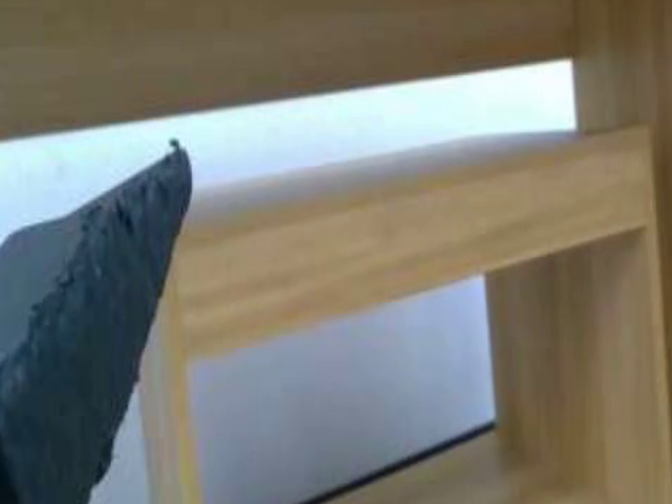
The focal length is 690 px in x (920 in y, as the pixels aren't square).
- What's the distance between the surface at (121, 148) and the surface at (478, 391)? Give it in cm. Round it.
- Approximately 69 cm.
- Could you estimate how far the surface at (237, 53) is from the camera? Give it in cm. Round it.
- I'd estimate 81 cm.
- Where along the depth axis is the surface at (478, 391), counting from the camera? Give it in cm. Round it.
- About 127 cm from the camera.
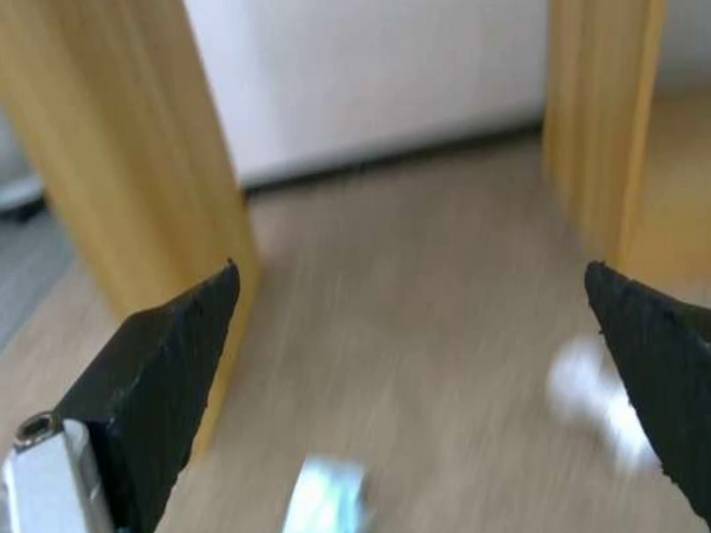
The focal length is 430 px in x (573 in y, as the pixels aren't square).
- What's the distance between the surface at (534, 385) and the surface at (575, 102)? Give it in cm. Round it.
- Approximately 38 cm.
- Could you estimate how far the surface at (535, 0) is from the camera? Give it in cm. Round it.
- I'd estimate 90 cm.
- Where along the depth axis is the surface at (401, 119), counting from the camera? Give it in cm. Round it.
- About 104 cm from the camera.
